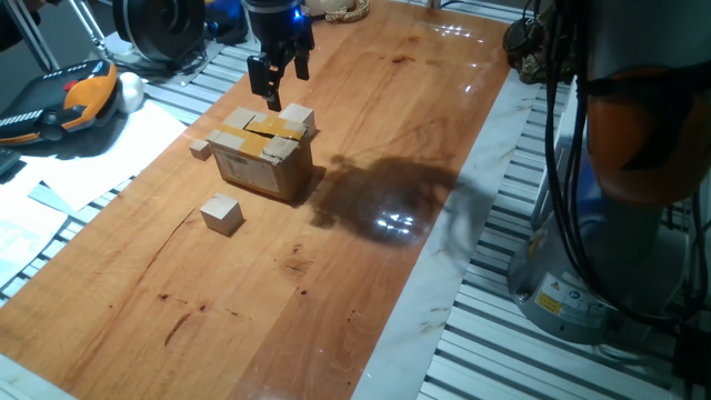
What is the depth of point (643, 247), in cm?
64.8
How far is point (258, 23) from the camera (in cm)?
71.3
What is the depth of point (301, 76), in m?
0.86
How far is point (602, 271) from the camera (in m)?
0.67
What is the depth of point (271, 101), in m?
0.79
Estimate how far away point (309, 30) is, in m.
0.81
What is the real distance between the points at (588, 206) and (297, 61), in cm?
49.6
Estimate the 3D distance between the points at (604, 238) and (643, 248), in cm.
4.8
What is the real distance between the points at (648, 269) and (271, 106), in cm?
57.7
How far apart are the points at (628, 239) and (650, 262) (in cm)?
4.6
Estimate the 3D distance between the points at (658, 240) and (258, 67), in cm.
58.1
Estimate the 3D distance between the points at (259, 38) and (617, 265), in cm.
57.3
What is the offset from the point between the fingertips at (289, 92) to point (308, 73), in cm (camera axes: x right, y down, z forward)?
3.0, -3.4, 1.3
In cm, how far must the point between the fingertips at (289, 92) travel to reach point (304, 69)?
4.8
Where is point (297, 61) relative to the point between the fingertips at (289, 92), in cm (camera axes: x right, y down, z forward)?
1.2, -5.2, 0.3
